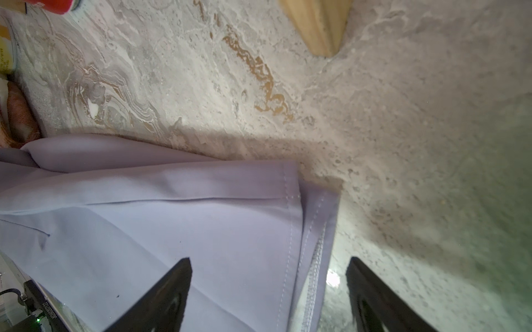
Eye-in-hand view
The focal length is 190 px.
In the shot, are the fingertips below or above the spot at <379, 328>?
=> Above.
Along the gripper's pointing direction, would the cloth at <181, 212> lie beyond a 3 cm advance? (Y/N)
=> Y.
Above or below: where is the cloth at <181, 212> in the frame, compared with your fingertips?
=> Above.
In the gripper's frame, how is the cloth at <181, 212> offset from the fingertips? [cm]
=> left by 7.4; down by 2.0; forward by 6.3
